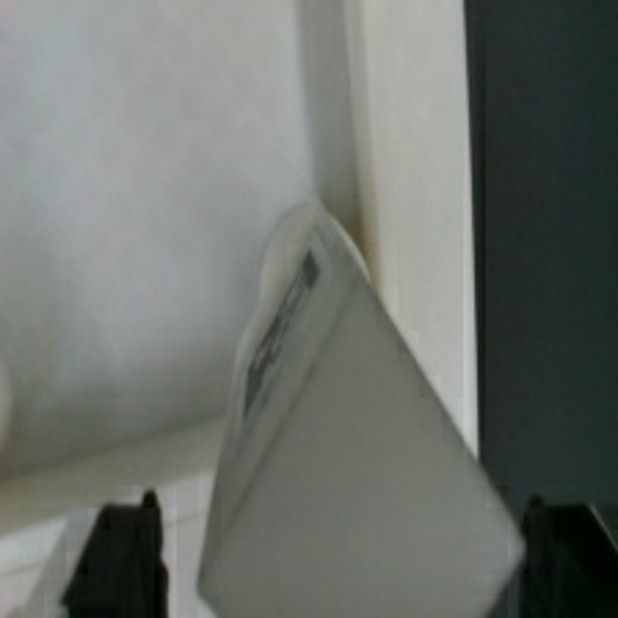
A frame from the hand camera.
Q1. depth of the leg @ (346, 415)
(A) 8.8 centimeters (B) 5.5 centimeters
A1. B

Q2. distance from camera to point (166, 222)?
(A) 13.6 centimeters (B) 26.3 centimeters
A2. A

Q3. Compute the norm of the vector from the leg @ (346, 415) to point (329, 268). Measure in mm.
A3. 17 millimeters

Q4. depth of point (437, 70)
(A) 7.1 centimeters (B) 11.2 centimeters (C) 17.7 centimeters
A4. B

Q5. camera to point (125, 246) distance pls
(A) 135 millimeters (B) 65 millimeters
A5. A

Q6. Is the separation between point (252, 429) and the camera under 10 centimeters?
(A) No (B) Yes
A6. B

